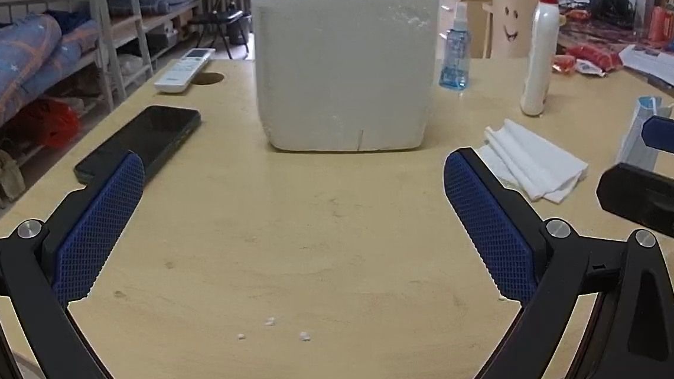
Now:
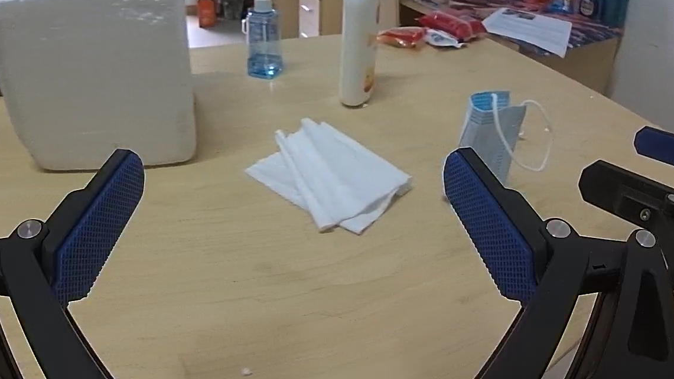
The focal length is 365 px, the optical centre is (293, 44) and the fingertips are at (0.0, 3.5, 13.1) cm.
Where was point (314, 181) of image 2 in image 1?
[523, 165]
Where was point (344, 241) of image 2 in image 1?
[549, 209]
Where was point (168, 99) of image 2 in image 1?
[416, 95]
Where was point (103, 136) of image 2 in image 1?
[349, 122]
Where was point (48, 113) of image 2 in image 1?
[302, 97]
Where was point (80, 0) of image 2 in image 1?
[358, 0]
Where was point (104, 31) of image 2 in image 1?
[375, 30]
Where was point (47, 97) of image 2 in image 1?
[306, 83]
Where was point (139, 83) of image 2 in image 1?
[396, 77]
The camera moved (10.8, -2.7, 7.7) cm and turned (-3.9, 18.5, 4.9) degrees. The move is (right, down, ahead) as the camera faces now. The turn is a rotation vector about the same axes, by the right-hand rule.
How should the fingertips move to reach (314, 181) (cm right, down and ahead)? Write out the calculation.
In image 1: (523, 165)
Lens distortion: too large to triangulate
Depth by eye ≈ 27.6 cm
Right of the camera ≈ 1.7 cm
Down from the camera ≈ 10.9 cm
Offset = (right, down, depth) − fingertips = (1.7, 10.9, 27.6) − (0.0, 3.5, 13.1) = (1.7, 7.4, 14.5) cm
Would the fingertips close on that exact spot? no
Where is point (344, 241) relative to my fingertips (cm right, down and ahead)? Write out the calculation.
In image 1: (549, 209)
Lens distortion: too large to triangulate
Depth by eye ≈ 22.1 cm
Right of the camera ≈ 3.5 cm
Down from the camera ≈ 13.4 cm
Offset = (right, down, depth) − fingertips = (3.5, 13.4, 22.1) − (0.0, 3.5, 13.1) = (3.5, 9.9, 9.0) cm
Would the fingertips close on that exact spot? no
